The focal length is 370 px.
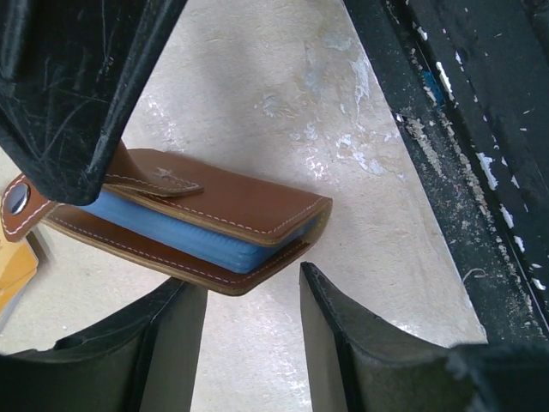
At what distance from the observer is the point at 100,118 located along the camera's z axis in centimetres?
8.4

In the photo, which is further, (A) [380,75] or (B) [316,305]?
(A) [380,75]

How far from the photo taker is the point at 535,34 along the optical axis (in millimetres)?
156

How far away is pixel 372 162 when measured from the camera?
18.4 centimetres

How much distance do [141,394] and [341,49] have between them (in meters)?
0.17

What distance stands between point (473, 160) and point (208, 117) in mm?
135

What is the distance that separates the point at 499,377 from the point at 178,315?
0.08m

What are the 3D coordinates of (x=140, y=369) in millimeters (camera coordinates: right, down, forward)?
(-25, 31, 68)

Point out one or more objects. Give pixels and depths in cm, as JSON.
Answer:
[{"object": "black rail", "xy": [503, 172], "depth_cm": 16.7}]

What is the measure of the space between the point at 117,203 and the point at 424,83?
0.15 m

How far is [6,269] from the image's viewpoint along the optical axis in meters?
0.23

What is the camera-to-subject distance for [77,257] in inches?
9.18

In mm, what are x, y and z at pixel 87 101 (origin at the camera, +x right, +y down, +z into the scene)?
(-42, -23, 81)

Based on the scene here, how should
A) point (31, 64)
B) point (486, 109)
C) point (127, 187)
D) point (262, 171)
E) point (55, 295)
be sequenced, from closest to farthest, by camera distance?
point (31, 64) < point (127, 187) < point (486, 109) < point (262, 171) < point (55, 295)

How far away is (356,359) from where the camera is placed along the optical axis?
5.9 cm

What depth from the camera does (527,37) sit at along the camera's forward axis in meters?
0.16

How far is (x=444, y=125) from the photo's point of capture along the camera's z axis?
0.574 ft

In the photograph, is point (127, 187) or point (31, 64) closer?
point (31, 64)
